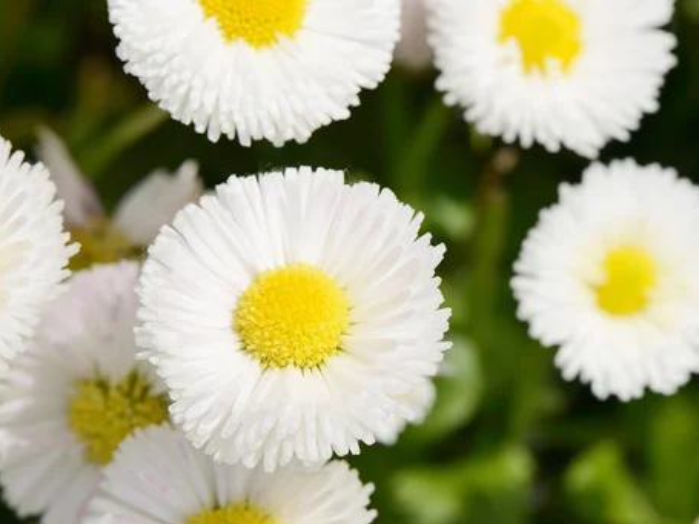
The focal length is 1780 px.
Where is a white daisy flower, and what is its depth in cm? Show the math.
Location: (291, 317)
Opposite edges: (162, 375), (441, 246)
Span in the image = √((441 − 162)² + (375 − 246)²) = 307 px
Physical span ≈ 2.8 cm
Depth = focal length × physical span ÷ span in the image = 1780 × 2.8 ÷ 307 = 16.2 cm
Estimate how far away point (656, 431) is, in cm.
20.5
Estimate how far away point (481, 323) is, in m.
0.20
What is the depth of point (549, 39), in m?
0.18
